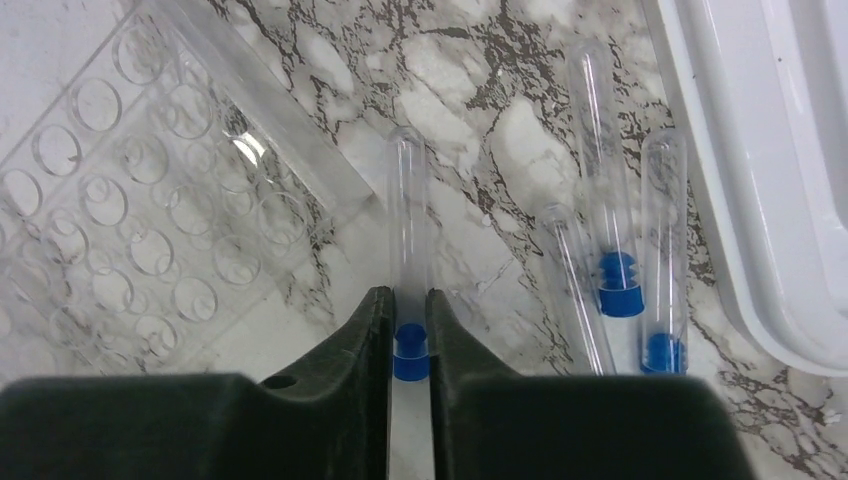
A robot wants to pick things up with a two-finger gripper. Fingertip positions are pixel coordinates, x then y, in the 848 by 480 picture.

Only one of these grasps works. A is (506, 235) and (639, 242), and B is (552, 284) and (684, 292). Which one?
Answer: B

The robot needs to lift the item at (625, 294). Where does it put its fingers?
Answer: [[563, 278], [673, 295]]

